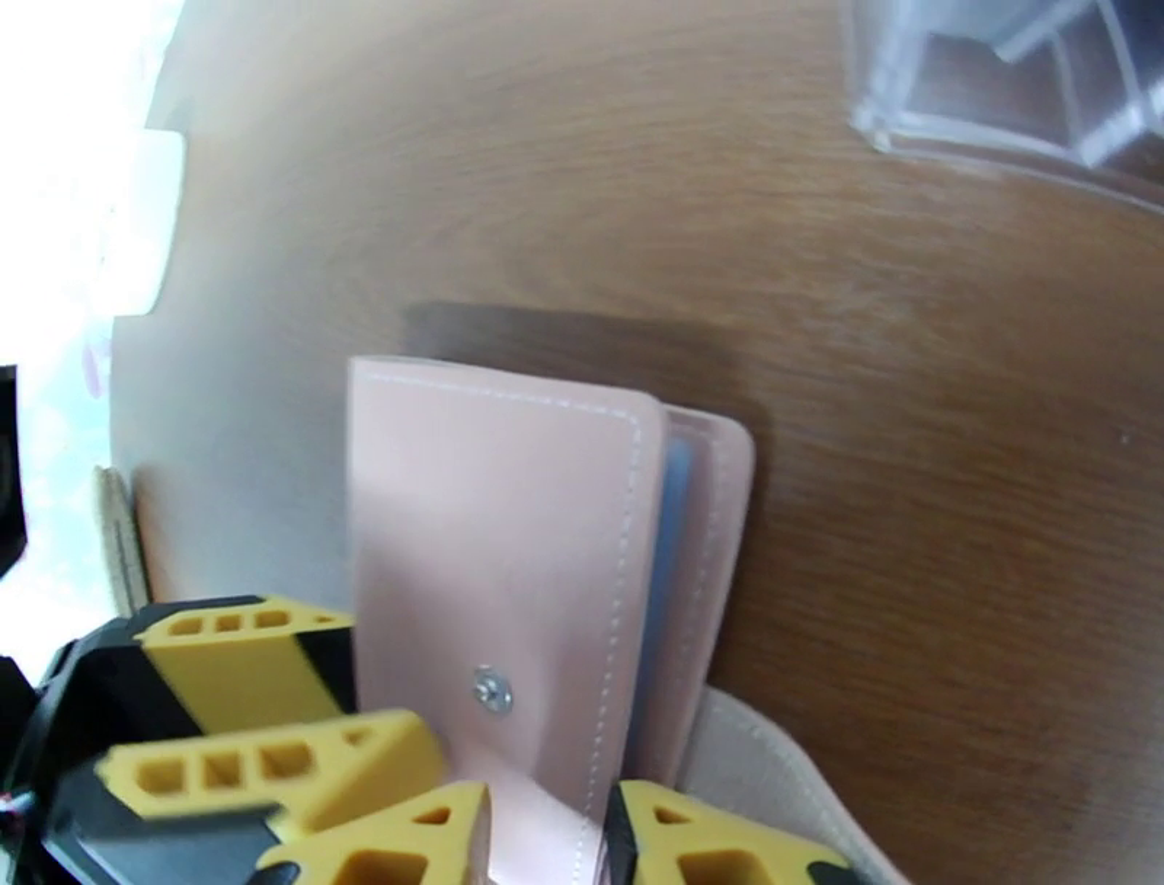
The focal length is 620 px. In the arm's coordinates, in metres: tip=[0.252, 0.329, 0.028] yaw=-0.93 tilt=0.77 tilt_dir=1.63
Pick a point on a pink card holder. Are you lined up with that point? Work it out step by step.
Pink card holder: pixel (507, 495)
Spot straight below the gripper: (585, 789)
Offset right in the picture ~ -0.011 m
Offset up in the picture ~ 0.047 m
Picture right, in the arm's axes = (cos(yaw), sin(yaw)) = (cos(-0.93), sin(-0.93)) = (0.598, -0.802)
Picture up, in the arm's axes = (-sin(yaw), cos(yaw)) = (0.802, 0.598)
Move = offset right * picture right + offset up * picture up = -0.011 * (0.598, -0.802) + 0.047 * (0.802, 0.598) = (0.031, 0.037) m
Goal = tip + move = (0.252, 0.329) + (0.031, 0.037) = (0.283, 0.366) m
Length of the move = sqrt(0.031**2 + 0.037**2) = 0.048 m
Lined up (within 0.02 m)? 0.048 >= 0.02, so no
